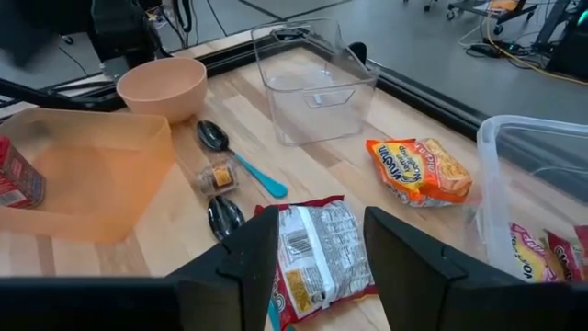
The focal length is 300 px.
- If you listed the objects in the order a Hebrew reader scans a line, which comes last, the orange ramen packet at (425, 176) or the Maruchan ramen packet at (323, 274)?
= the Maruchan ramen packet
- Mirror this picture across its horizontal midline: is the orange ramen packet at (425, 176) now right or left of centre?
= right
- If the photo were a map with north at the top, would the orange ramen packet at (425, 176) be north of the Maruchan ramen packet at (323, 274)?
= yes
